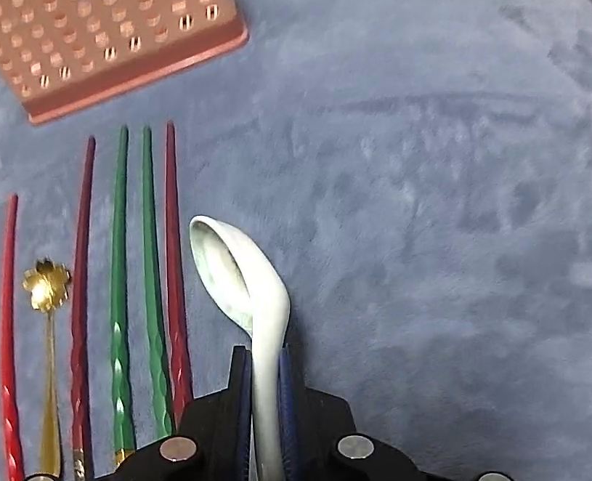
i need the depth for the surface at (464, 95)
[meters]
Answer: Along the camera's viewing axis, the surface at (464, 95) is 0.239 meters out.
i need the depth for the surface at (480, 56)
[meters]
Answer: Along the camera's viewing axis, the surface at (480, 56) is 0.256 meters out.
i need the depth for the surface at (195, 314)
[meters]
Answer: Along the camera's viewing axis, the surface at (195, 314) is 0.199 meters out.
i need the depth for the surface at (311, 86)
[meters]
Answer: Along the camera's viewing axis, the surface at (311, 86) is 0.264 meters out.
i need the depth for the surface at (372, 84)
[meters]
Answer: Along the camera's viewing axis, the surface at (372, 84) is 0.256 meters out.
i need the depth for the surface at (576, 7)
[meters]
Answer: Along the camera's viewing axis, the surface at (576, 7) is 0.275 meters out.
